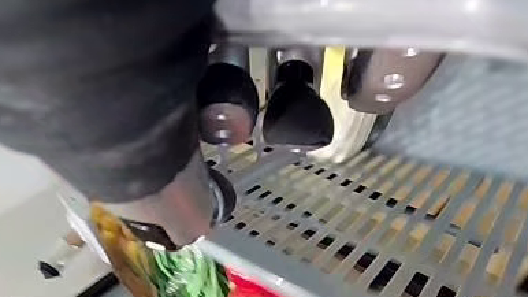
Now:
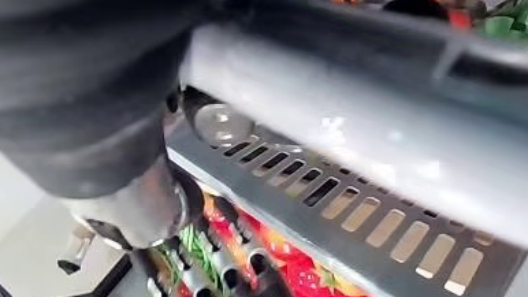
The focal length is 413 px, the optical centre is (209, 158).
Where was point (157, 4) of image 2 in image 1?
on the gripper
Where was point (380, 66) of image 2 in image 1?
moved
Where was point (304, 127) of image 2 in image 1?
moved
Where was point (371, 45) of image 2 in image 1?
moved
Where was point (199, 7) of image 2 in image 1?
on the gripper
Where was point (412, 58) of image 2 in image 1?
moved
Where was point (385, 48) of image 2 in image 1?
moved
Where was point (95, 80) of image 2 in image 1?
on the gripper
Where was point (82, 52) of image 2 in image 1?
on the gripper
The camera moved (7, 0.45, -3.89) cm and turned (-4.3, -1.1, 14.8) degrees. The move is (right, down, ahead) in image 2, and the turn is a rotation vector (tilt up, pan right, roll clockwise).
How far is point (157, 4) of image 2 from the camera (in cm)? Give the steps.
In image 1: it moves with the camera, so can't triangulate
Depth by eye ≈ 6.4 cm
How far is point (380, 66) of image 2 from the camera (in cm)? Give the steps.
In image 1: it moved, so can't triangulate
Depth by eye ≈ 6.9 cm
